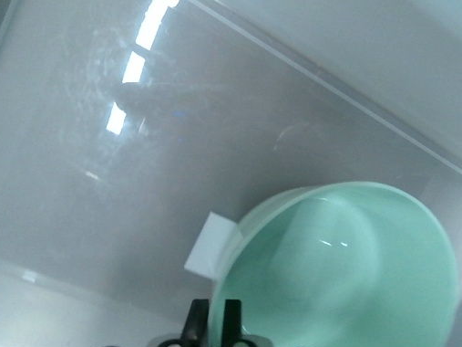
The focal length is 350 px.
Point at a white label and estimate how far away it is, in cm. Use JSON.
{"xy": [209, 245], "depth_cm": 19.3}
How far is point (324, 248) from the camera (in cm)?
20.0
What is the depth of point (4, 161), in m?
0.167
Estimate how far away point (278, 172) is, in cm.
18.8
